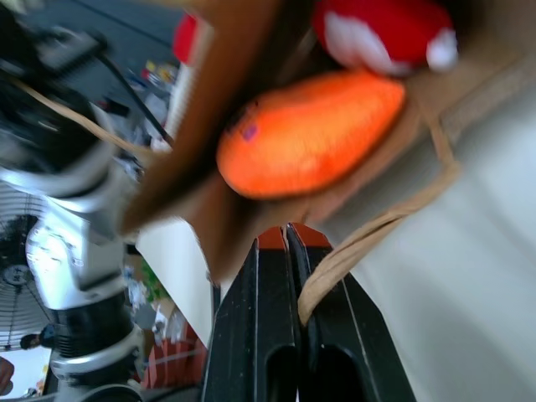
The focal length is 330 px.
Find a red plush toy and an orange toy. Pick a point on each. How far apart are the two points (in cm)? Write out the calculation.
Red plush toy: pixel (391, 37), depth ≈ 14.7 cm
Orange toy: pixel (302, 136), depth ≈ 16.0 cm
Gap in the image plane ≈ 5.7 cm
Depth gap = 16.0 - 14.7 = 1.3 cm
Total distance = √(gap in the image plane² + depth gap²) = √(5.7² + 1.3²) = 5.8 cm
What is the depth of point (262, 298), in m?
0.061
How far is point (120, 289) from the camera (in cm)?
26.3
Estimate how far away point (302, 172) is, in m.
0.160
